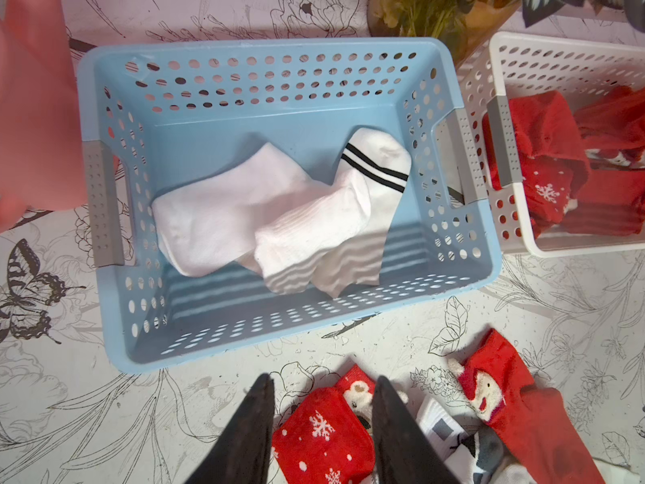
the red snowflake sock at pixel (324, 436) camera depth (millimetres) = 240
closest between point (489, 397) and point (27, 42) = point (27, 42)
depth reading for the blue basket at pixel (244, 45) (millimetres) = 209
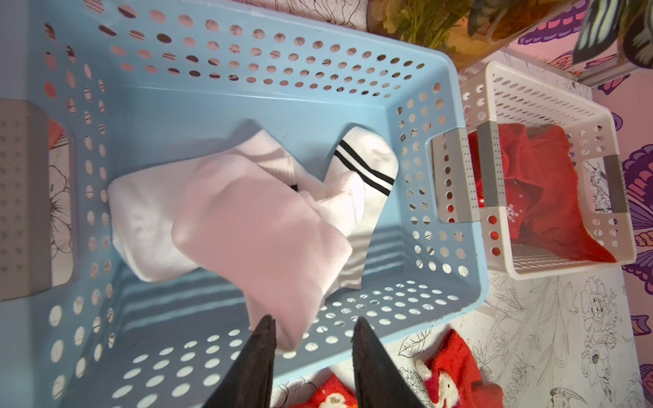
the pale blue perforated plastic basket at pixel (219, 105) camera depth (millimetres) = 209
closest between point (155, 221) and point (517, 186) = point (155, 221)
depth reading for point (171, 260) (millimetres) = 169
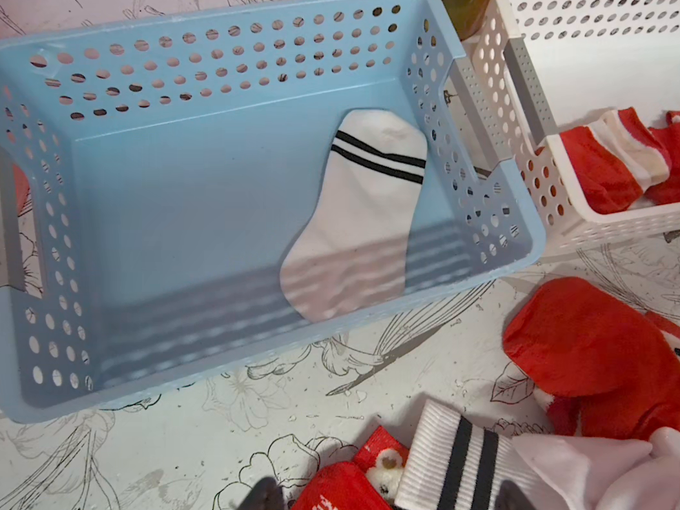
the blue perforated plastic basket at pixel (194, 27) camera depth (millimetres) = 299
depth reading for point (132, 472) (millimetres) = 282
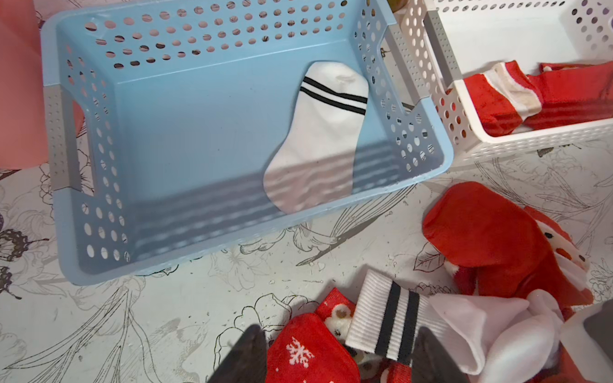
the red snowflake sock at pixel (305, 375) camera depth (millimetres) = 259
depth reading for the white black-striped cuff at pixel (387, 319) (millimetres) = 264
